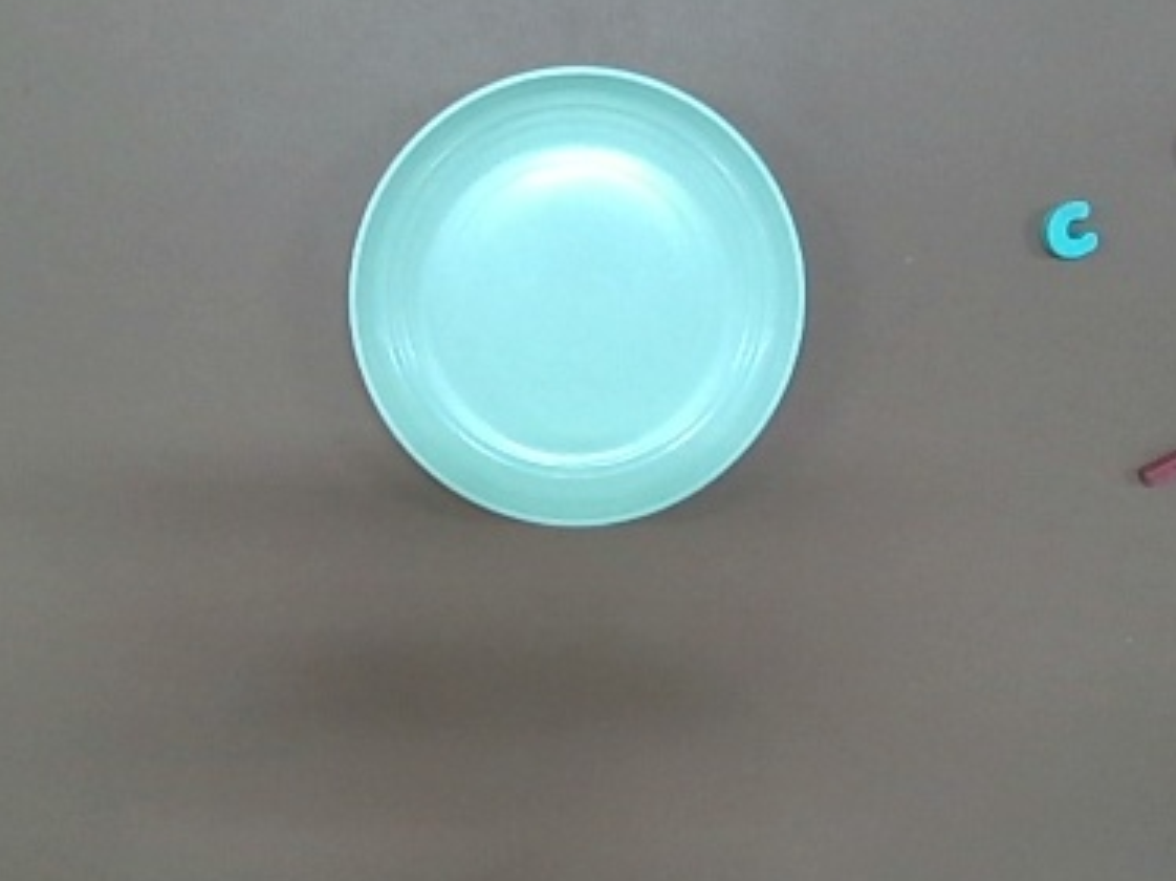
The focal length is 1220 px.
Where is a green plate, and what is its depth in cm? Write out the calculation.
Pixel: (580, 278)
Edge pixels: (576, 67), (576, 523)
Size in the image = 523 - 67 = 456 px
True size: about 19.7 cm
Depth = focal length * true size / size in the image = 1220 * 19.7 / 456 = 52.7 cm
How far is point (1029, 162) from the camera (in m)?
0.543
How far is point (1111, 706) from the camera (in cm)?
61.0
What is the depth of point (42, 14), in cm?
51.6
